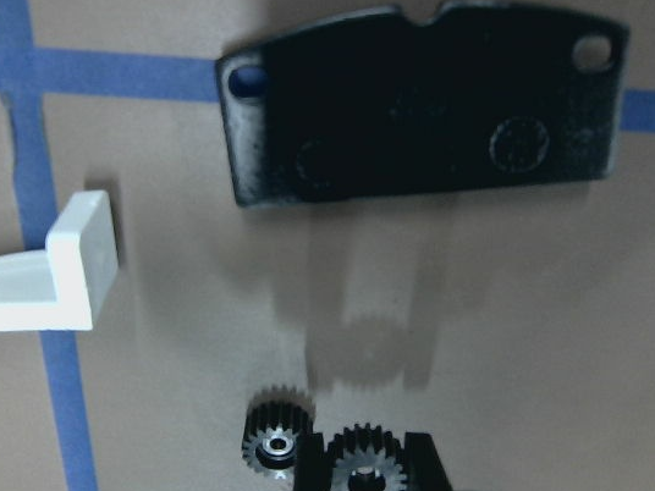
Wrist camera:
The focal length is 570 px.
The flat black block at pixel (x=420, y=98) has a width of 1.5 inches.
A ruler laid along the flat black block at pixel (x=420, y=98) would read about 3.5 inches.
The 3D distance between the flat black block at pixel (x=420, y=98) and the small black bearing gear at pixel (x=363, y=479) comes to 3.8 inches.
